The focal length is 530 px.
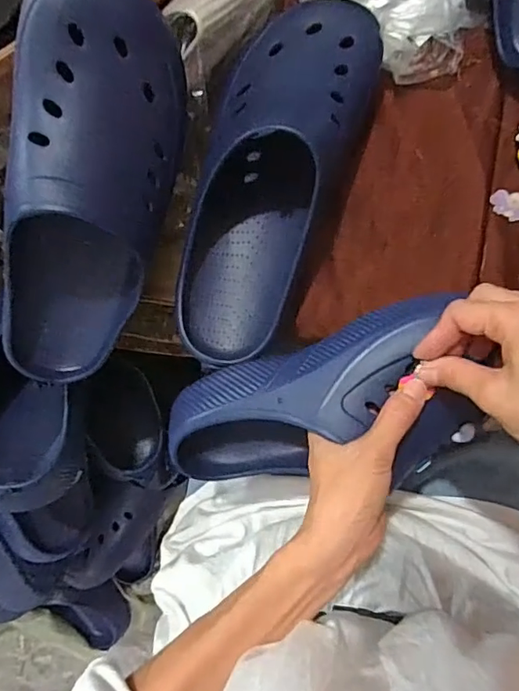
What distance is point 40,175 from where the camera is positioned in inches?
13.61

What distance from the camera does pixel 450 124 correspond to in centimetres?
45.2

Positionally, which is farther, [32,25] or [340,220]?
[340,220]

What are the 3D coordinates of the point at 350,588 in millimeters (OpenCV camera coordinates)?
(70, 185, 409)

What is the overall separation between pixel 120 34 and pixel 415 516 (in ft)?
1.510

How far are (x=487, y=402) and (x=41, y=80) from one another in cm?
33.3

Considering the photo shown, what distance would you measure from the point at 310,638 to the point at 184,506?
0.308 metres

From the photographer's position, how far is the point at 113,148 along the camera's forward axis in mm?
357

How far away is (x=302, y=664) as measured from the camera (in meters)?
0.268

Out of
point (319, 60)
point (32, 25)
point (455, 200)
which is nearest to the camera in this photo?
point (32, 25)

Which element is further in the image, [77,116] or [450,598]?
[450,598]

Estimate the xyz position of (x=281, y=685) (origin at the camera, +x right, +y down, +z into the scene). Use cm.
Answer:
(1.0, 15.9, 25.1)

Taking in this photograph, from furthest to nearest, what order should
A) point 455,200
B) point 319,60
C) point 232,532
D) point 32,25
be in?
point 232,532 > point 455,200 > point 319,60 > point 32,25

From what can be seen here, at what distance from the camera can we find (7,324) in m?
0.415

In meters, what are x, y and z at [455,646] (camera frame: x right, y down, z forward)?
(0.109, 0.167, 0.296)

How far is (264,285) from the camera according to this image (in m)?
0.433

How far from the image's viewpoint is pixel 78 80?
33.7 centimetres

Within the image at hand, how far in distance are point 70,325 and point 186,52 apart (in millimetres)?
235

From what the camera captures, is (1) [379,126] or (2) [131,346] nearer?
(1) [379,126]

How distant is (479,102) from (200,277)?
0.934 feet

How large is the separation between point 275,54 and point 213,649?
425mm

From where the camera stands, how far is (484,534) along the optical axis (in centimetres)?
50.4

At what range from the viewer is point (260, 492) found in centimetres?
53.0
